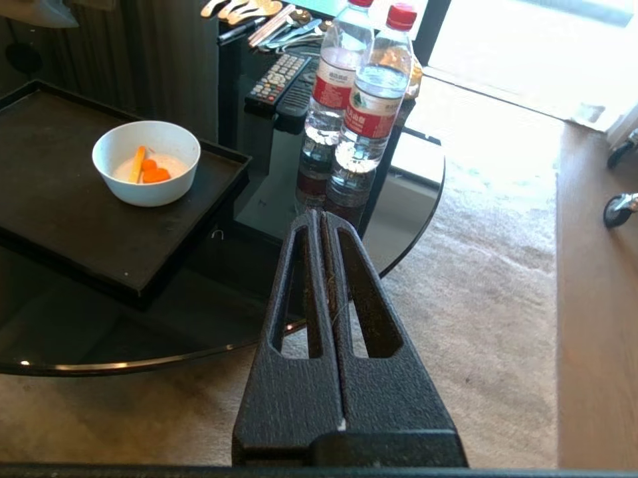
(1) I need the actual distance from the spot at (x=136, y=99) to the spot at (x=24, y=175), not the on-screen one. I need it in cm. Number only.
Solution: 22.1
(2) I need the actual distance from the spot at (x=209, y=103) to the spot at (x=207, y=297), not the on-screen one. I need it in cm. Number only.
Solution: 37.0
(3) I need the actual distance from the spot at (x=195, y=72) to the spot at (x=142, y=147), not the on-screen one. I need it in cm. Number only.
Solution: 25.6
(4) Where along the depth axis is the spot at (x=209, y=103), counting from the camera in cm? Number only.
Solution: 66.7
(5) The spot at (x=142, y=147) vs the spot at (x=187, y=441), which is nearer the lens?
Solution: spot at (x=142, y=147)
(6) Which is the more faraway one, the spot at (x=136, y=99) or the spot at (x=207, y=297)?
Solution: spot at (x=136, y=99)
(7) Work out which of the spot at (x=195, y=72) and the spot at (x=24, y=175) is closer to the camera.
Solution: spot at (x=24, y=175)
